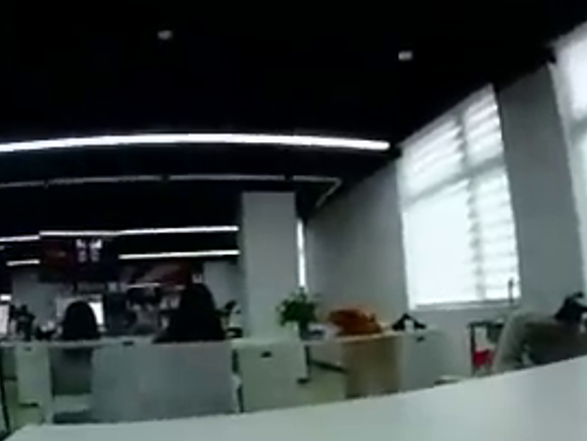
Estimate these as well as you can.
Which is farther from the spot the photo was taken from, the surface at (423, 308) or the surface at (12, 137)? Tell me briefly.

the surface at (423, 308)

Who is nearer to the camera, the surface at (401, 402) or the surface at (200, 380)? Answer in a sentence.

The surface at (401, 402) is closer to the camera.

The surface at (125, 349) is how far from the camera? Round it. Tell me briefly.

5 ft from the camera.

